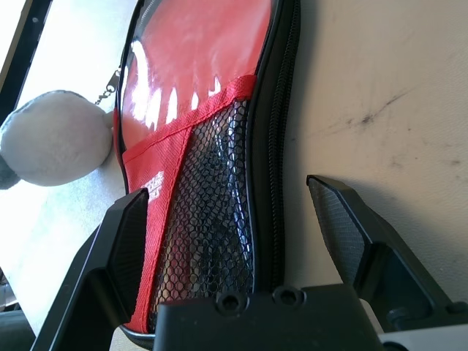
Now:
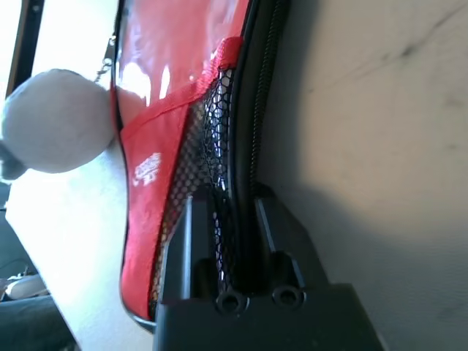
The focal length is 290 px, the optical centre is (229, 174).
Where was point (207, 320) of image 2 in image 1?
on the gripper
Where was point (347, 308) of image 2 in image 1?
on the gripper
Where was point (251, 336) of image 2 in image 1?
on the gripper
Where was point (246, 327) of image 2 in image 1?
on the gripper
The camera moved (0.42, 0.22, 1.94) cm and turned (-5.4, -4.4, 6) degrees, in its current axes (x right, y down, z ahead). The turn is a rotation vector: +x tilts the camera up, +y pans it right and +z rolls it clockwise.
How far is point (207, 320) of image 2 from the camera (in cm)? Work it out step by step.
Same point in image 1: it moves with the camera, so can't triangulate
Estimated depth ≈ 6.0 cm
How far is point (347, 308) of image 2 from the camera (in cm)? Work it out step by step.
Same point in image 1: it moves with the camera, so can't triangulate
Estimated depth ≈ 6.1 cm
